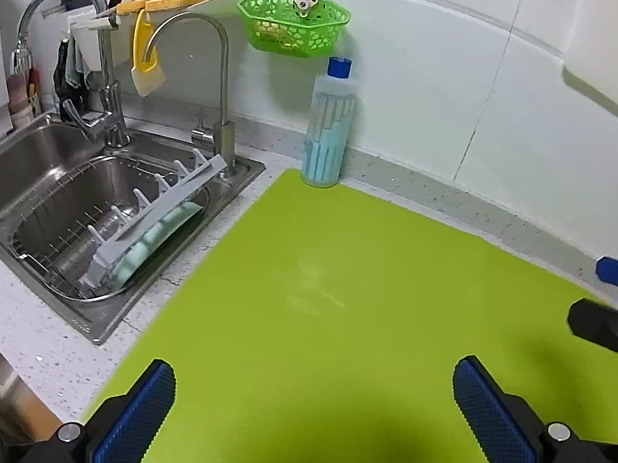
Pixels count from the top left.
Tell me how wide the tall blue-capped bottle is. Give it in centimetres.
My estimate is 6.2 cm.
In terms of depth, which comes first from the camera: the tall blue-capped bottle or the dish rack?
Should be the dish rack.
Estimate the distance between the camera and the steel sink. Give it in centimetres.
It's about 66.3 cm away.
